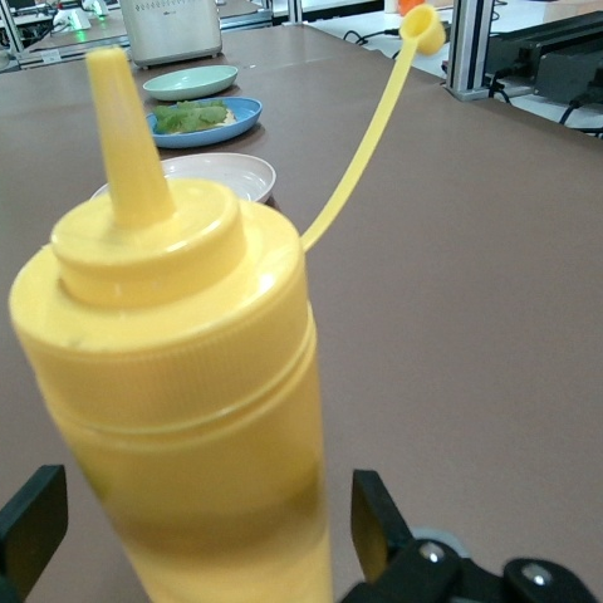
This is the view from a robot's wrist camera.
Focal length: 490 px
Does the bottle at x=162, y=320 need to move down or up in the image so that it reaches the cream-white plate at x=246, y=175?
up
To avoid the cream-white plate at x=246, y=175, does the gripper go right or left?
left
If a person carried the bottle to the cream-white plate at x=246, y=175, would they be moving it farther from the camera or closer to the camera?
farther
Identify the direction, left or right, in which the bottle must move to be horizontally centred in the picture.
right
